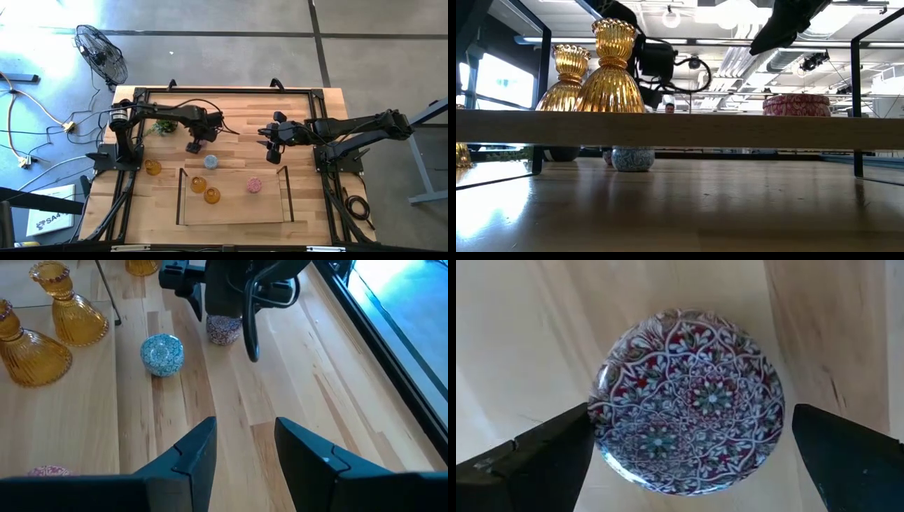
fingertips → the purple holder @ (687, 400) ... 0.02 m
